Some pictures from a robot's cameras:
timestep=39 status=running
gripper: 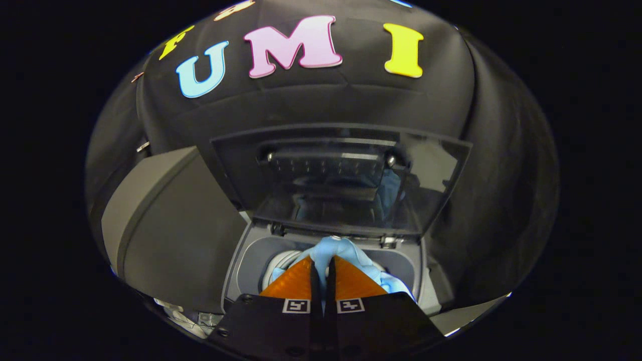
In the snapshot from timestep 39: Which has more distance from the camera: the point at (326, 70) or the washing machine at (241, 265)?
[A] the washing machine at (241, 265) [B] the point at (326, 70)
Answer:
B
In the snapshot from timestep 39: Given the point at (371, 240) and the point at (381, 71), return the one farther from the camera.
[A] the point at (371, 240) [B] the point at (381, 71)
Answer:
B
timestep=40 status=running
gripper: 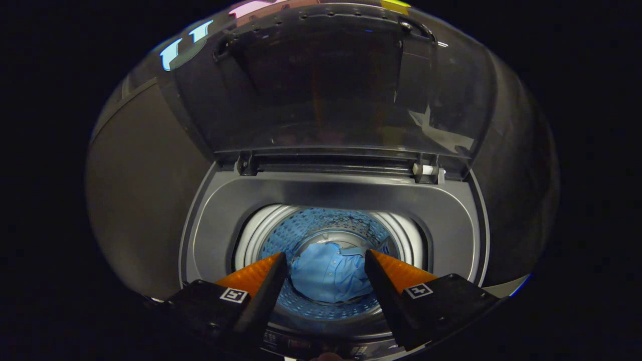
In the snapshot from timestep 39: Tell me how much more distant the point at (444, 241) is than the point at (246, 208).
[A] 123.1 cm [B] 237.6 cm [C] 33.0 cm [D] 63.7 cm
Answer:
C
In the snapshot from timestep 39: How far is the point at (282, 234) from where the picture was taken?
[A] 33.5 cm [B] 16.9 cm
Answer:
A
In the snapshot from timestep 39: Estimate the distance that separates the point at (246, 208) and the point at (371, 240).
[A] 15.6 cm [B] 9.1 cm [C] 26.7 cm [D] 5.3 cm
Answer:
C
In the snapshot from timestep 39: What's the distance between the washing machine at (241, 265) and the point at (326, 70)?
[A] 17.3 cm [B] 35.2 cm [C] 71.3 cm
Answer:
C
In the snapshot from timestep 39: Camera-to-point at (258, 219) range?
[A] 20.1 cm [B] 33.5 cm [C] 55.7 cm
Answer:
B
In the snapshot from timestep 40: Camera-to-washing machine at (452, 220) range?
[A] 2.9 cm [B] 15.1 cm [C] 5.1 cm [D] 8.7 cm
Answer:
B
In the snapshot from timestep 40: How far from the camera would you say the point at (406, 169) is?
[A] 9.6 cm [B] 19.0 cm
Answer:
B
